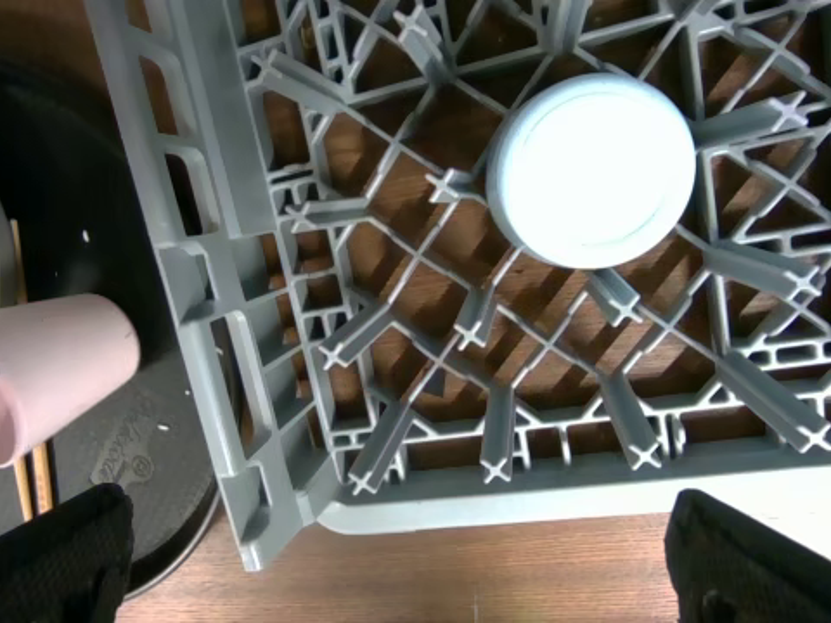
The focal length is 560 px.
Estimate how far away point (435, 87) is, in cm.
26.0
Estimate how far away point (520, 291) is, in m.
0.29
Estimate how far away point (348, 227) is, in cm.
28.8
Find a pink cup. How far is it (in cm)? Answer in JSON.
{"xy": [57, 346], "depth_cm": 27.4}
